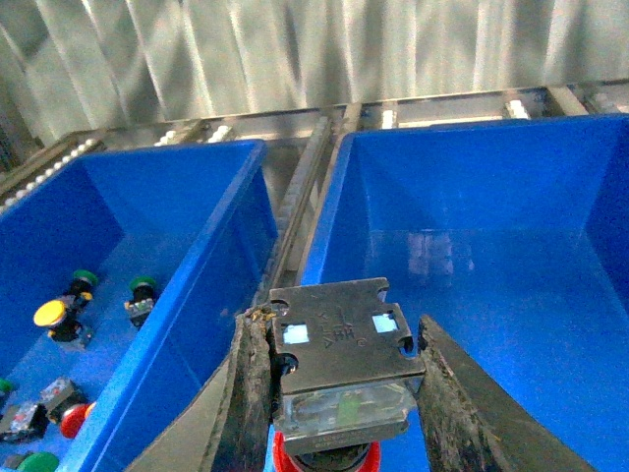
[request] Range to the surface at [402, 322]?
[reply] 94 mm
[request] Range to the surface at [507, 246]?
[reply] 557 mm
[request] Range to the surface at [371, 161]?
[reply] 552 mm
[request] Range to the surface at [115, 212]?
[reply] 691 mm
